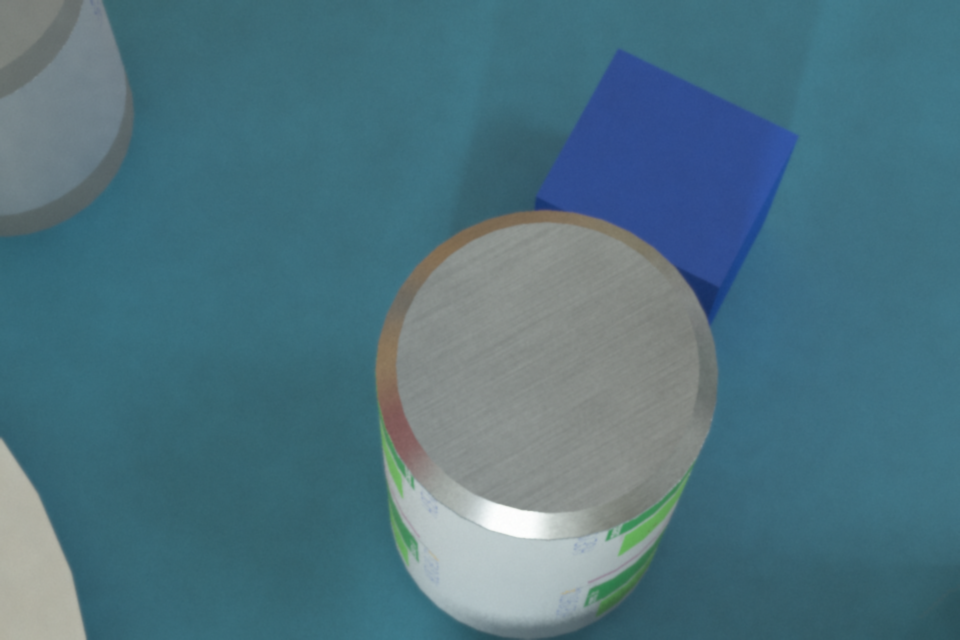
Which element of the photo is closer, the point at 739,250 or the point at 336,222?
the point at 739,250

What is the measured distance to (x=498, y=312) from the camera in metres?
0.426

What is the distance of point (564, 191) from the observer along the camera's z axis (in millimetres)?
503

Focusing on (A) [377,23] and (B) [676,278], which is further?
(A) [377,23]

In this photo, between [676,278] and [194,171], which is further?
[194,171]

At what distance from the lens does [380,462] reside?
21.34 inches

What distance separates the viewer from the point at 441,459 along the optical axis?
41.7 cm

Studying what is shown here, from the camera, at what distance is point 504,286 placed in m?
0.428

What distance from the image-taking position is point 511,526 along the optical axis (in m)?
0.416

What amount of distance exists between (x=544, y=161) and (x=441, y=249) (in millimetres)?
139

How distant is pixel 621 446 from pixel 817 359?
0.479 feet

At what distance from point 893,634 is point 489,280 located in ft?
0.539

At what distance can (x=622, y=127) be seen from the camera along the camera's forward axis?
1.667ft

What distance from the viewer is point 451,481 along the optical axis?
1.365 ft

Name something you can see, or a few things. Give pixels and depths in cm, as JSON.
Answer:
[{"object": "can", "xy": [540, 418], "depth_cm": 42.0}]

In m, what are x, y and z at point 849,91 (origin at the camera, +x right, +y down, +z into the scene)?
(0.096, -0.059, 0.574)

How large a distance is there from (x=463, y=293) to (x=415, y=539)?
7.3 cm

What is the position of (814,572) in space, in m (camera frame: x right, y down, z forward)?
(0.081, 0.061, 0.535)
